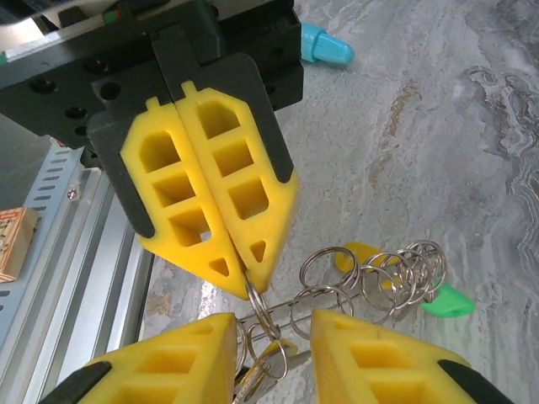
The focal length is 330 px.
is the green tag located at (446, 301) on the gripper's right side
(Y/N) Y
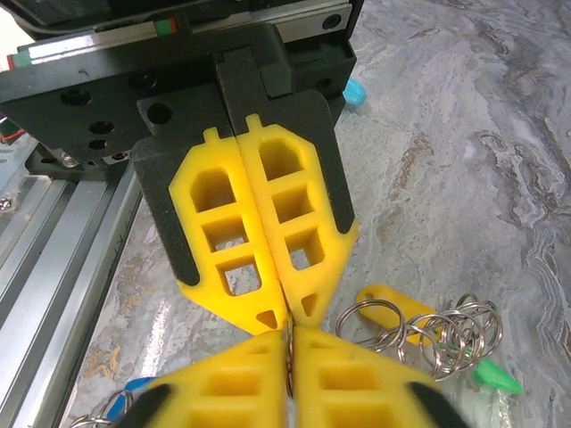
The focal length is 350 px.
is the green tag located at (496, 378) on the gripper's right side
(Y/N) Y
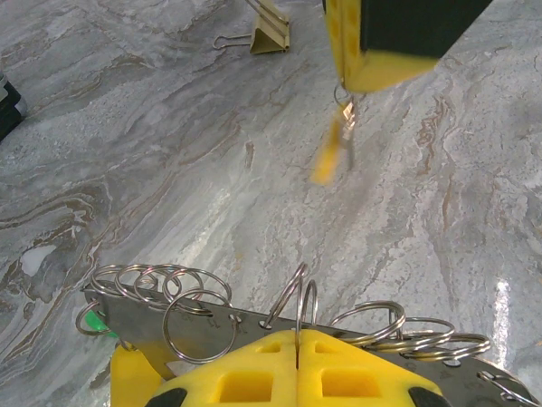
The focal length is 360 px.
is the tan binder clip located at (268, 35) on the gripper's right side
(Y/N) N
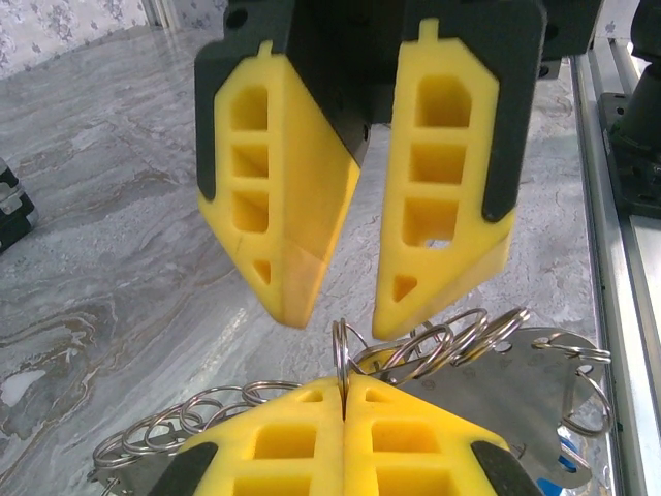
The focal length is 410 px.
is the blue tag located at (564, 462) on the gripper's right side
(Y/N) Y
